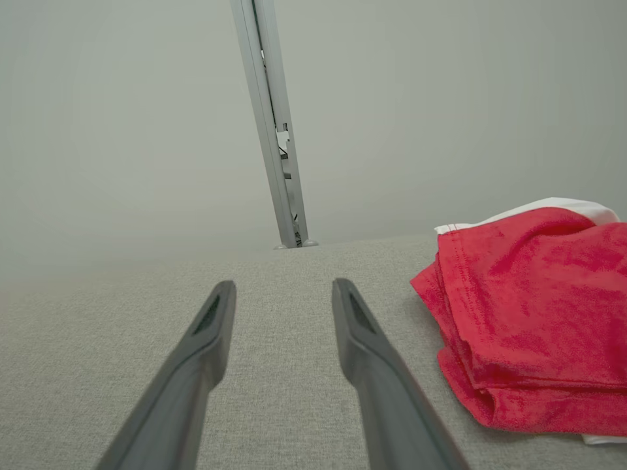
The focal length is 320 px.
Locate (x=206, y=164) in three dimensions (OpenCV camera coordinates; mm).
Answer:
(-241, -160, 718)

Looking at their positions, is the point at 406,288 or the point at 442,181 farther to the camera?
the point at 442,181

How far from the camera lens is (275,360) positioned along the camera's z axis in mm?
260

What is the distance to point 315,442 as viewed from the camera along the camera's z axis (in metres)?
0.19

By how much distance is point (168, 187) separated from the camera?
0.73 m

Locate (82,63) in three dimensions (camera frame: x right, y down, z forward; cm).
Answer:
(-46.8, -35.0, 62.4)

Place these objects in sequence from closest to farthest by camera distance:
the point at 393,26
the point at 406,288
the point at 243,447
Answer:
the point at 243,447 → the point at 406,288 → the point at 393,26

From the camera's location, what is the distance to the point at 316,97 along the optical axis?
68.0cm

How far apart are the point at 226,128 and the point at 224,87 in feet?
0.26

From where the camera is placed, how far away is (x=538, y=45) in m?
0.64

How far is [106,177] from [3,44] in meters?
0.32

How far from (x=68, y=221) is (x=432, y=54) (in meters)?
0.88

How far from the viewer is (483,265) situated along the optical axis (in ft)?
0.85

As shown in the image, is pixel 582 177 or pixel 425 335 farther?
pixel 582 177

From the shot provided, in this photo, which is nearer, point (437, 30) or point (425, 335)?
point (425, 335)

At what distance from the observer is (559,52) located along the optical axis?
64.3 centimetres

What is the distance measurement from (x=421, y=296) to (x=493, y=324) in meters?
0.06

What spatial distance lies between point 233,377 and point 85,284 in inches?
13.21

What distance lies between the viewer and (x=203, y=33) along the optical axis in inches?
24.71

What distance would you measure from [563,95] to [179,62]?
29.51 inches

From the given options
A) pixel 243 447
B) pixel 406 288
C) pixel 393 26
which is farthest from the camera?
pixel 393 26

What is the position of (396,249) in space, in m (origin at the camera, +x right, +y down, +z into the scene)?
(0.101, 0.019, 0.406)

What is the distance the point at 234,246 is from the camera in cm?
76.9
